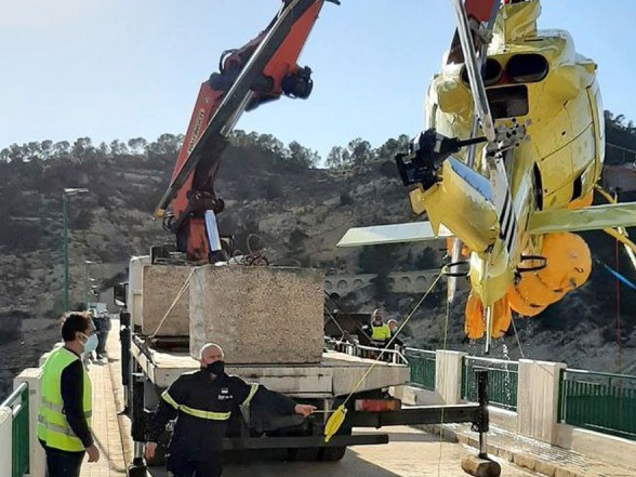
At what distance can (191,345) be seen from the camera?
283 inches

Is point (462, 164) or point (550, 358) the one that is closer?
point (462, 164)

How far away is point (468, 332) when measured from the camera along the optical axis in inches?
506

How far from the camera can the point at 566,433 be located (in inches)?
390

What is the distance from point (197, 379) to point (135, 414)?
67.7 inches

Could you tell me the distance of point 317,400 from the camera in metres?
6.80

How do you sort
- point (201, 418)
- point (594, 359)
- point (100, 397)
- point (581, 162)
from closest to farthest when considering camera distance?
point (201, 418) → point (581, 162) → point (100, 397) → point (594, 359)

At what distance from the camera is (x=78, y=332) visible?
5235 millimetres

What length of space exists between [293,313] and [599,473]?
409 centimetres

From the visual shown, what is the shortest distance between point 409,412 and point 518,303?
6.29 metres

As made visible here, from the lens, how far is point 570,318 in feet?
180

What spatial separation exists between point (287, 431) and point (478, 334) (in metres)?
6.53

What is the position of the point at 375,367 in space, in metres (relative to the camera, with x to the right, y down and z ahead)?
(0.53, 1.19, 7.04)

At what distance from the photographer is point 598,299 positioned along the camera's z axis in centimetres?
5700

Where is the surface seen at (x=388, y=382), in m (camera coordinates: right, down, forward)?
(0.66, 1.34, 7.10)

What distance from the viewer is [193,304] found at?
7178 mm

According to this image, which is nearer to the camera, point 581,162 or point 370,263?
point 581,162

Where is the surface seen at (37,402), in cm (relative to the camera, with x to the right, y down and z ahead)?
(-262, 154, 712)

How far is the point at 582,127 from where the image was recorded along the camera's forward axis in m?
11.7

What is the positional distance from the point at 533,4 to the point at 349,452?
738cm

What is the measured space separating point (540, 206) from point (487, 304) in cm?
269

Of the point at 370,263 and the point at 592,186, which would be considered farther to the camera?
the point at 370,263

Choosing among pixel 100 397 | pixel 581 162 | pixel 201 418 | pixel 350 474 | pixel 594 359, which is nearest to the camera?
pixel 201 418
